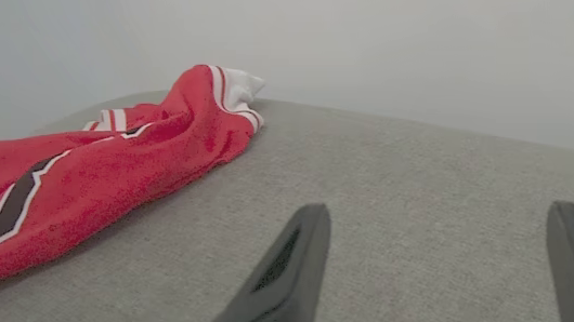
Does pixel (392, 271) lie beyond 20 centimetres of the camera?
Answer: yes
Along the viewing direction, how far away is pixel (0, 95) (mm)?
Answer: 1042 millimetres
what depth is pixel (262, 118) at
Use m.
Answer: 0.440 metres
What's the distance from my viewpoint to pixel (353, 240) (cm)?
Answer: 29.6 centimetres
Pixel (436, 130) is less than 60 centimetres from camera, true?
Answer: yes
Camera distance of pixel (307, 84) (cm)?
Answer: 65.1 centimetres
